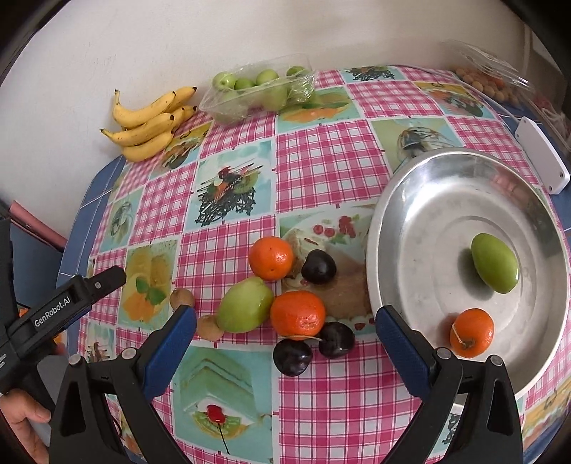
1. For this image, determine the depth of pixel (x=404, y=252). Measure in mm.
166
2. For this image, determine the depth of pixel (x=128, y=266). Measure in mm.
266
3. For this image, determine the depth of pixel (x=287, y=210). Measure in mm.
218
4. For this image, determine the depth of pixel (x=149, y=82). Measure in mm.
314
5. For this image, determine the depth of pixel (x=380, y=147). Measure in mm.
216
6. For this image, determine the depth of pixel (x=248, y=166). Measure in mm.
263
